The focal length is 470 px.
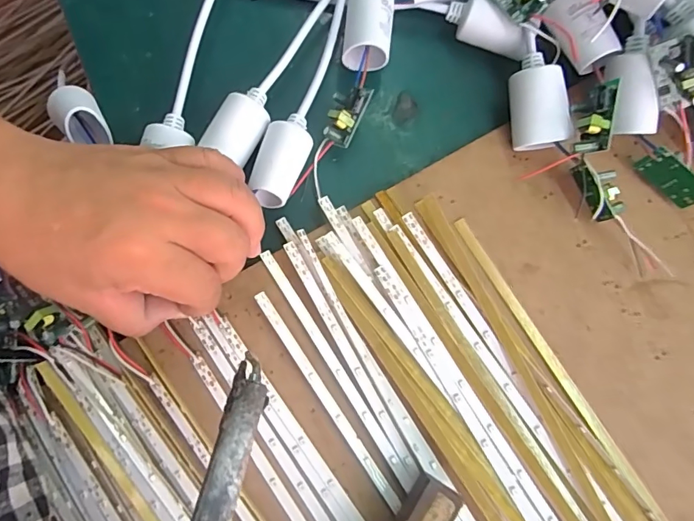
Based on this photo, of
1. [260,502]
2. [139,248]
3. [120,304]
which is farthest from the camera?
[260,502]

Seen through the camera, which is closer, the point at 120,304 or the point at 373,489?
the point at 120,304

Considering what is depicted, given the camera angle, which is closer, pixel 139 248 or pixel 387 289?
pixel 139 248

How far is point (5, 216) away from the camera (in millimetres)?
179

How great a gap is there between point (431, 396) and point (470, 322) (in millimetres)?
44

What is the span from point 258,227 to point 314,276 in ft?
0.136

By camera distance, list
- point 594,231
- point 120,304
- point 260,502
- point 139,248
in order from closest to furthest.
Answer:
point 139,248
point 120,304
point 260,502
point 594,231

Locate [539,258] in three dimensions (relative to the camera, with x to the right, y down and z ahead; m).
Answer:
(0.108, -0.001, 0.273)

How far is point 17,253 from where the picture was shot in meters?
0.184

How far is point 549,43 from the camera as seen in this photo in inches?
10.89

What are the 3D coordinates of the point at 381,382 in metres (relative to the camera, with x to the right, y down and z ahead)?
(0.017, 0.064, 0.250)

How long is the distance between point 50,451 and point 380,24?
0.287 metres

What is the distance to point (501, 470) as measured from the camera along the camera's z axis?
24.2 cm

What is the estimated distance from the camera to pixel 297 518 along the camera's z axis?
239 millimetres

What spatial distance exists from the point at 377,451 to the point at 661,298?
0.180 m

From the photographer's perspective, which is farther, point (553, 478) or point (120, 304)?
point (553, 478)

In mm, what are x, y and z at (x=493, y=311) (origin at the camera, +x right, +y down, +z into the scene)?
(78, 27, 260)

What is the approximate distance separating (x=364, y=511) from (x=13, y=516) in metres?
0.157

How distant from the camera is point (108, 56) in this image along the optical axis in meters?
0.276

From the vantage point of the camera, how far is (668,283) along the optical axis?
10.92 inches

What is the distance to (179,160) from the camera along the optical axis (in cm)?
21.4

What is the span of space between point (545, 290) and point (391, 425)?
113 millimetres

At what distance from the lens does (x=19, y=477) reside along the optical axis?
199 millimetres
